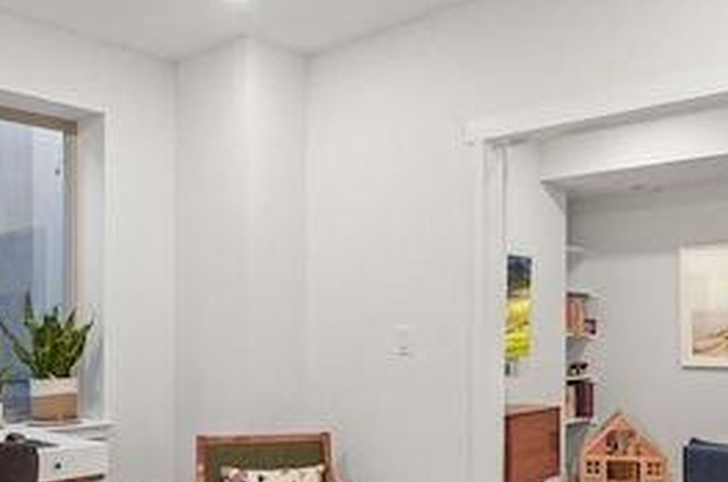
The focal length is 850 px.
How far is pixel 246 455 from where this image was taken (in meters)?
3.75

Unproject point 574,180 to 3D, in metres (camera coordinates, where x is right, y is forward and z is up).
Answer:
(1.59, 6.55, 0.44)

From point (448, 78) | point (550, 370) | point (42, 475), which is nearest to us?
point (42, 475)

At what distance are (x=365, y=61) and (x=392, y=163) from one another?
0.55 m

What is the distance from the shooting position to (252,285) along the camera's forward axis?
4.09 meters

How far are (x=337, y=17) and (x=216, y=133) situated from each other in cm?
83

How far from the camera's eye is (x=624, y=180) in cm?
655

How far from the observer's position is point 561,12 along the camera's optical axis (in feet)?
11.6

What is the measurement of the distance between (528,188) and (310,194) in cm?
251

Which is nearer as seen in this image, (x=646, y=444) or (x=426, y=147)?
(x=426, y=147)

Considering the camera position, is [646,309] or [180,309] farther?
[646,309]

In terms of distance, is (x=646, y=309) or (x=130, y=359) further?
(x=646, y=309)

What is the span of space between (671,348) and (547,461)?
68.2 inches

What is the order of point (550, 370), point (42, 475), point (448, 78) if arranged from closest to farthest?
point (42, 475) < point (448, 78) < point (550, 370)

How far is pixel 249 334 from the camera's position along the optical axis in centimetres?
408

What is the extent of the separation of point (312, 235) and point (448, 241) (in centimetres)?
85

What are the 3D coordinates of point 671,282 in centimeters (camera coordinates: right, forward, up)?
(246, 684, -35)

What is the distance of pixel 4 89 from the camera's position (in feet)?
12.9

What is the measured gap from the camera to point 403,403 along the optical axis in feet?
12.8

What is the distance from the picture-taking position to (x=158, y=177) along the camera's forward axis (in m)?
4.49

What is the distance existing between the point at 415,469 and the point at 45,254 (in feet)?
7.20

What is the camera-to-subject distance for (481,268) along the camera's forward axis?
3.67 m

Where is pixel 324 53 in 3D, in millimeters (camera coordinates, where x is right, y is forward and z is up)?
(-202, 4447, 927)
